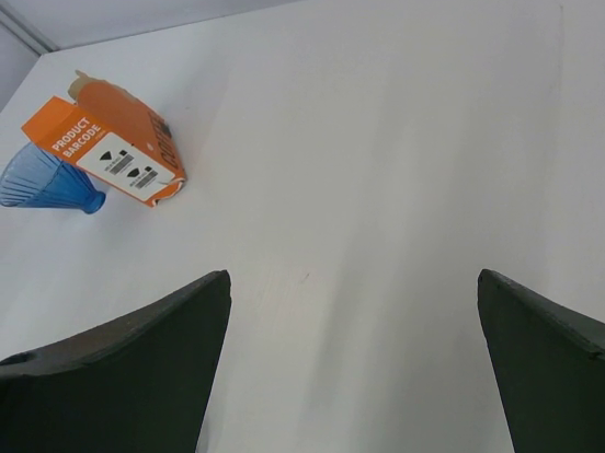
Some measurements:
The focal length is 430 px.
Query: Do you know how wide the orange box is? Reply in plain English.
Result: Just about 14.2 centimetres.
